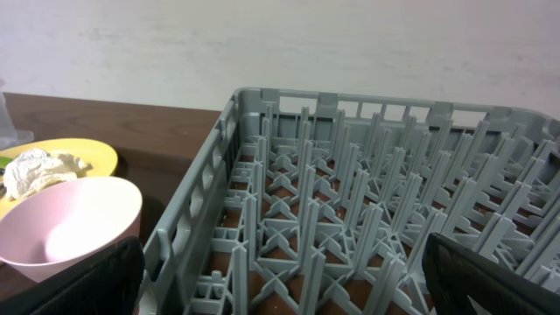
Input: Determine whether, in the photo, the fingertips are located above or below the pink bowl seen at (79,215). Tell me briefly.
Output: In the photo, the fingertips are below the pink bowl seen at (79,215).
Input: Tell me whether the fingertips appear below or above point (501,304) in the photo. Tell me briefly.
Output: In the photo, the fingertips are above point (501,304).
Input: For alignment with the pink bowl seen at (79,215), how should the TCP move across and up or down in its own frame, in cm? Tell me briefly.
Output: Move the gripper 21.5cm to the left and 11.3cm down.
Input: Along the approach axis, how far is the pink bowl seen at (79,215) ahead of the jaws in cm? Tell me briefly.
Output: Looks like 17.6cm.
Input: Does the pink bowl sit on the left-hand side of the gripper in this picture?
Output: Yes
